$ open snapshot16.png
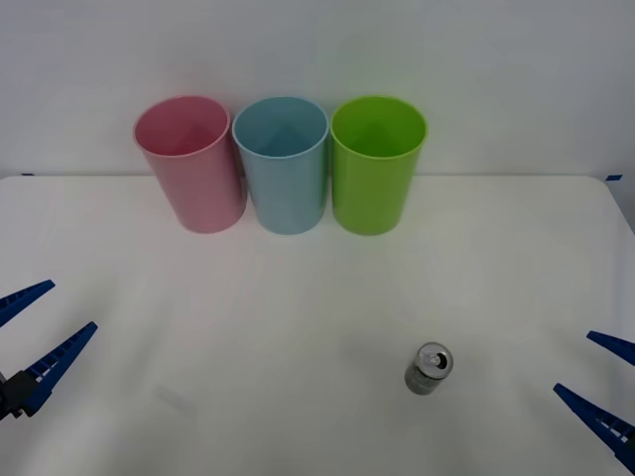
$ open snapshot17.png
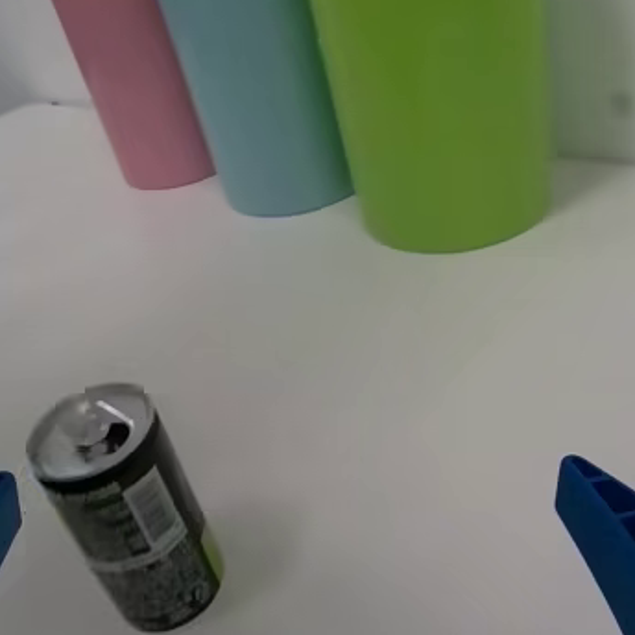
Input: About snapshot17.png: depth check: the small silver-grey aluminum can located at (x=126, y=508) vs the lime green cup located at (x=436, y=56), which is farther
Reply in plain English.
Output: Of the pair the small silver-grey aluminum can located at (x=126, y=508) and the lime green cup located at (x=436, y=56), the one farther out is the lime green cup.
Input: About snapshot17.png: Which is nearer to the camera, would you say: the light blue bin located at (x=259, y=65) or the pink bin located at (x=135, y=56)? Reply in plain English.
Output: When the light blue bin located at (x=259, y=65) and the pink bin located at (x=135, y=56) are compared by distance to the camera, the closer is the light blue bin.
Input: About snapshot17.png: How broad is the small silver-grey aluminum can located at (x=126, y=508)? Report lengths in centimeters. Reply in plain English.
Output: The small silver-grey aluminum can located at (x=126, y=508) measures 5.0 cm across.
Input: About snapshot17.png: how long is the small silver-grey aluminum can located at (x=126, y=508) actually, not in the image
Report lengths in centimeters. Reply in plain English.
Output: The longest side of the small silver-grey aluminum can located at (x=126, y=508) is approximately 11.2 cm.
